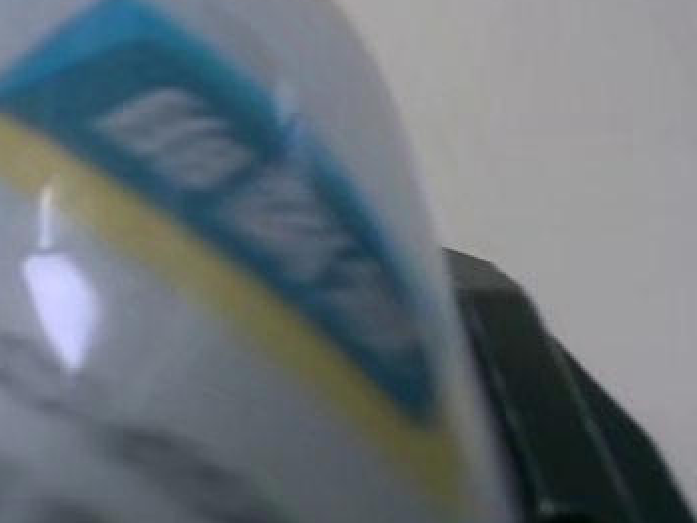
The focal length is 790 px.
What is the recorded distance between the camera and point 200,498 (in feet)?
0.16

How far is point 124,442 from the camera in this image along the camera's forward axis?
4.6 centimetres

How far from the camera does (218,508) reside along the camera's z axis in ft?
0.16

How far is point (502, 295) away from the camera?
8.9cm
